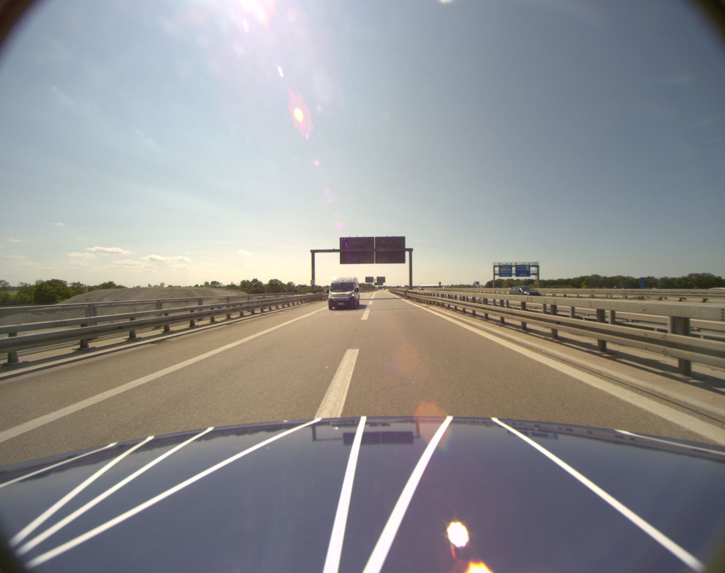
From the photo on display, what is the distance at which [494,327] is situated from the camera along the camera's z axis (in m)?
9.32

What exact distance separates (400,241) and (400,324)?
2885 centimetres

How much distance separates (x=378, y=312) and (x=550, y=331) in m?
11.4

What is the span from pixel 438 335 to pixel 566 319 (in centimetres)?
419

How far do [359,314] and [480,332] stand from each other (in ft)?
27.2

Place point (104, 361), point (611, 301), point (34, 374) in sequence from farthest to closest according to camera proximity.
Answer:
point (611, 301) → point (104, 361) → point (34, 374)

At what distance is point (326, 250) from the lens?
3840cm

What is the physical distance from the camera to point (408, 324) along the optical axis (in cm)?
1125

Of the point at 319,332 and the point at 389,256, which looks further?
the point at 389,256

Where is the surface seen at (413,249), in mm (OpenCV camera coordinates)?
(7337, -5960, 37745)

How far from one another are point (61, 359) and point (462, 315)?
46.3 feet

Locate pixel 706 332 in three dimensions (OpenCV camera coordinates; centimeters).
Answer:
(436, 55, 324)

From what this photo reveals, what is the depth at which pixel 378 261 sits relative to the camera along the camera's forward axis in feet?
127

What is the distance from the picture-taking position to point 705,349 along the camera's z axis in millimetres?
4873

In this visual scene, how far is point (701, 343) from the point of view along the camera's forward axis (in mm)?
4825

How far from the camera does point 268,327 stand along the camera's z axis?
1137cm

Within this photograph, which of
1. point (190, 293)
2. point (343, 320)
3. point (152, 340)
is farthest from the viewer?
point (190, 293)

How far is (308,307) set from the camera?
23286 millimetres

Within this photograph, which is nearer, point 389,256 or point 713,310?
point 713,310

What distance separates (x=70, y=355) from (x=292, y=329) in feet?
20.1

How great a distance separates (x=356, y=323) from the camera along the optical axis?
38.2 feet

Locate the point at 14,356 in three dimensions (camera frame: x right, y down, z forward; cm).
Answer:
(-724, 139, 527)

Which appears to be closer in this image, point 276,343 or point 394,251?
point 276,343
